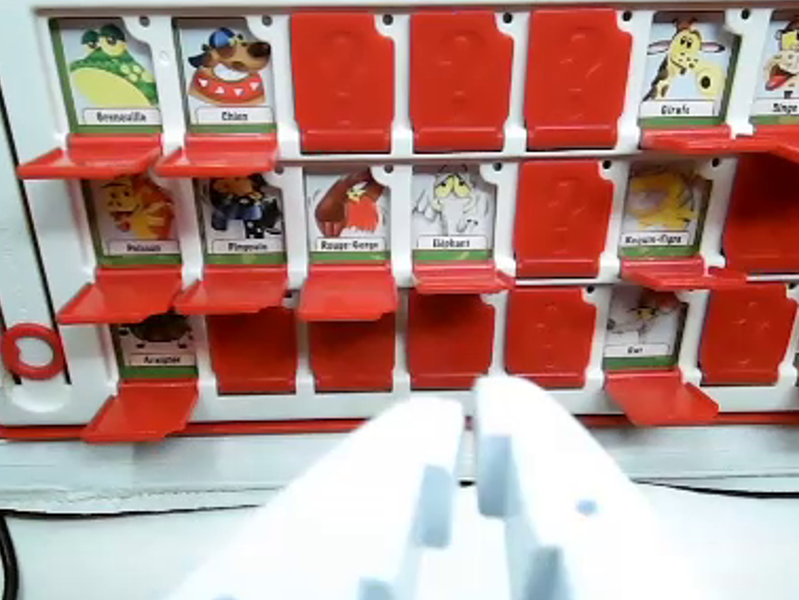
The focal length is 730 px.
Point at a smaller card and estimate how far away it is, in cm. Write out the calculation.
Location: (645, 322)
Edge pixels: (608, 325), (679, 336)
Apparent size = √((679 − 608)² + (336 − 325)²) = 72 px
Actual size ≈ 2.5 cm
Distance = focal length × actual size ÷ apparent size = 730 × 2.5 ÷ 72 = 25.3 cm
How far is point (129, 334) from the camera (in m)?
0.242
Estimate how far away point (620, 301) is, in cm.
24.3
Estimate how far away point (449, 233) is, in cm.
23.1
